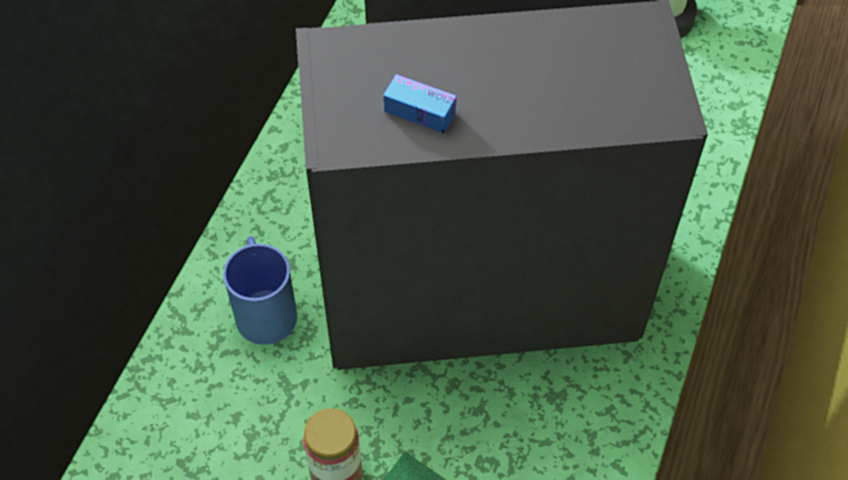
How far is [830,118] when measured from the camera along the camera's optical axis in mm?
2631

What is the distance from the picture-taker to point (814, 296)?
2.198m

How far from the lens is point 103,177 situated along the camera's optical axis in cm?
166.0

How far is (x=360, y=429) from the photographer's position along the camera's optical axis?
4.874ft

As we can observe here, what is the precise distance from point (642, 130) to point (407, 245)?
0.914 ft

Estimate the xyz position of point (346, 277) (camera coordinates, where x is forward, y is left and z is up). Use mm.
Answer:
(1343, 86, -41)

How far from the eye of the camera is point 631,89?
48.33 inches

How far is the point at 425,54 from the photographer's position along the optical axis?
1.252 metres

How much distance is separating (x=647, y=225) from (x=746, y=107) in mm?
523

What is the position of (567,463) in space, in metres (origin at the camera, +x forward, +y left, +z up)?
(1.462, -0.172, -0.269)

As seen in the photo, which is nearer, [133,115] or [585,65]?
[585,65]

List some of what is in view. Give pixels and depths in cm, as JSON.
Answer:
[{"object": "mug", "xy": [259, 281], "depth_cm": 156.6}, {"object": "jar", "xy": [332, 446], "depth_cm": 133.8}]

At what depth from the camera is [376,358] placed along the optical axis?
4.967 ft

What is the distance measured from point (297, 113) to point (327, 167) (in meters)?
0.594

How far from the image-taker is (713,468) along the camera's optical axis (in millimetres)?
2197

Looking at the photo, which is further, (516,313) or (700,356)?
(700,356)

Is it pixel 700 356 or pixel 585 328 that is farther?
pixel 700 356

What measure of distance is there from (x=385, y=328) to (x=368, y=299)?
7.5 centimetres
